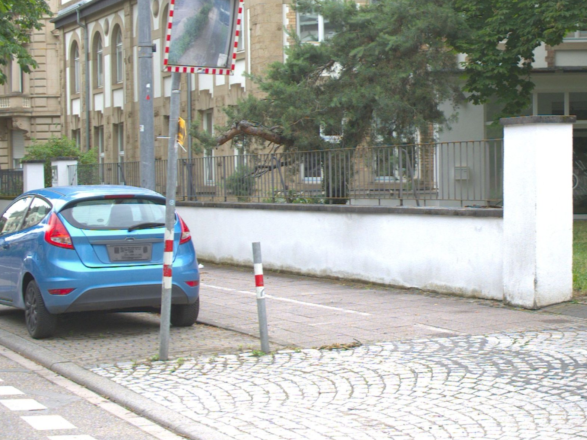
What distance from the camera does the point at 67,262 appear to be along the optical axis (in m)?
12.0

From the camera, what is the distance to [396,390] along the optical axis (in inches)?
356

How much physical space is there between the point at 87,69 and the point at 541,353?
141 feet

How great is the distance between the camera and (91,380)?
9968 mm

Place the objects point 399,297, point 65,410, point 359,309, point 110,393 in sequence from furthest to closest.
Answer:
point 399,297 → point 359,309 → point 110,393 → point 65,410

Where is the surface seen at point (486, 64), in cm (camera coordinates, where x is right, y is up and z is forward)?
(441, 353, 2907)

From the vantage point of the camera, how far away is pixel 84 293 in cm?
1196

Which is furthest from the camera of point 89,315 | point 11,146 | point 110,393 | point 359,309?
point 11,146

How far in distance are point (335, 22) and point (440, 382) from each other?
2579 centimetres

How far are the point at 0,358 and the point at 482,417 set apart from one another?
5.06 metres

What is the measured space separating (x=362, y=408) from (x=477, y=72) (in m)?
21.5

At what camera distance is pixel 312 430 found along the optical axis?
7925 millimetres

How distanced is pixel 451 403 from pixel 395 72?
18695 millimetres

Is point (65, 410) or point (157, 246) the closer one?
point (65, 410)

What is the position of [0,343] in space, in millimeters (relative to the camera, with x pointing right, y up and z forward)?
(-2857, -1202, 12517)

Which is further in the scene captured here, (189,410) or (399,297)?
(399,297)

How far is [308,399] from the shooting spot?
8936mm

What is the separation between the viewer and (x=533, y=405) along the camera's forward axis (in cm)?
846

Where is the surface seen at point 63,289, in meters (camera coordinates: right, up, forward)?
(-2.15, -0.64, 12.01)

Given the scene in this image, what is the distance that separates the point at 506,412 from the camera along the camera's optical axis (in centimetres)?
831

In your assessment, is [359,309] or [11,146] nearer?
[359,309]

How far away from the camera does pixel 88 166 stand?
29316mm

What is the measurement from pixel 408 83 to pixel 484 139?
19.2 feet
